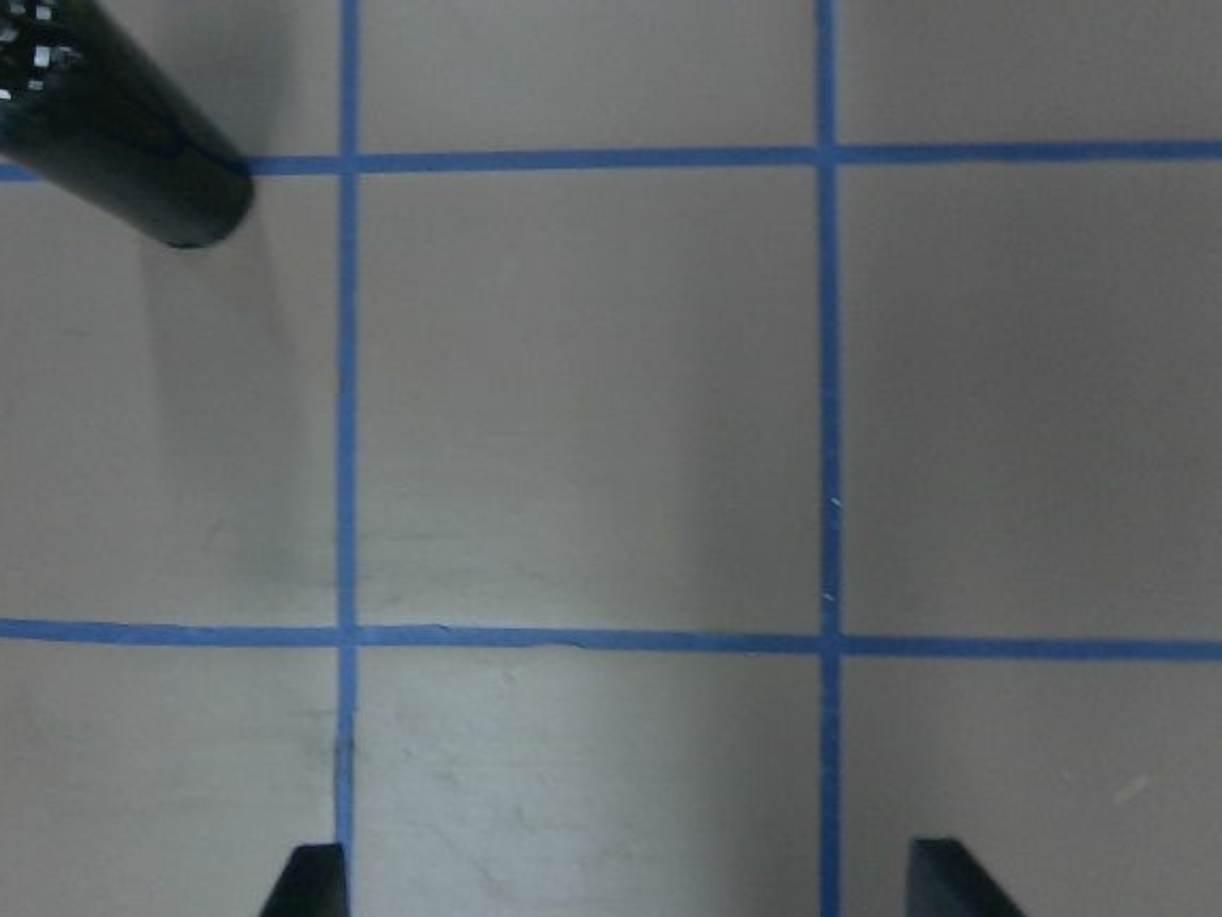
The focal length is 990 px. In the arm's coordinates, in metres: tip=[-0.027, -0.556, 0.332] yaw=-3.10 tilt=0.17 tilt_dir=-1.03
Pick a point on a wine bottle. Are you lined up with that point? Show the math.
Wine bottle: at (41, 80)
Going straight down, the gripper lands at: (625, 660)
Offset right in the image ≈ -0.202 m
Offset up in the image ≈ 0.221 m
Image right, in the arm's axes = (cos(yaw), sin(yaw)) = (cos(-3.10), sin(-3.10)) = (-0.999, -0.042)
Image up, in the arm's axes = (-sin(yaw), cos(yaw)) = (0.042, -0.999)
Move = offset right × image right + offset up × image up = -0.202 × (-0.999, -0.042) + 0.221 × (0.042, -0.999) = (0.211, -0.212) m
Goal = tip + move = (-0.027, -0.556) + (0.211, -0.212) = (0.184, -0.768) m
Distance to move = √(0.211² + (-0.212)²) = 0.299 m
Lined up (within 0.02 m)? 0.299 ≥ 0.02, so no
